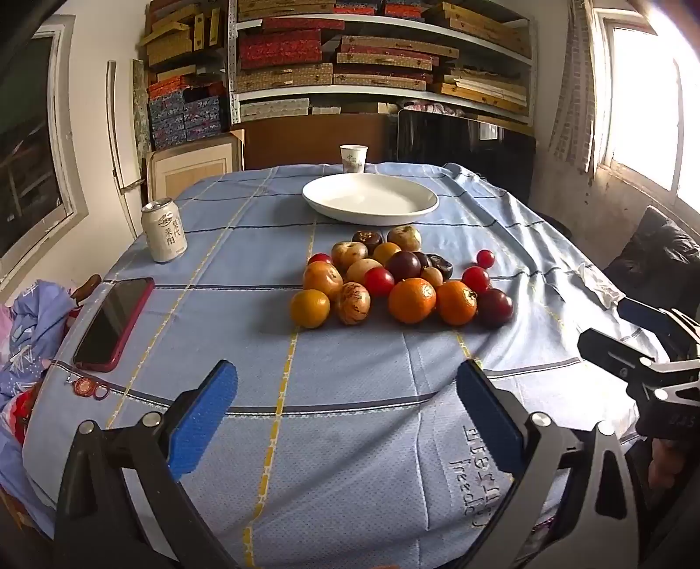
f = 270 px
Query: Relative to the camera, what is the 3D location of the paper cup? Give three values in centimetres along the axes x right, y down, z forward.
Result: 2.0, -34.5, 63.7
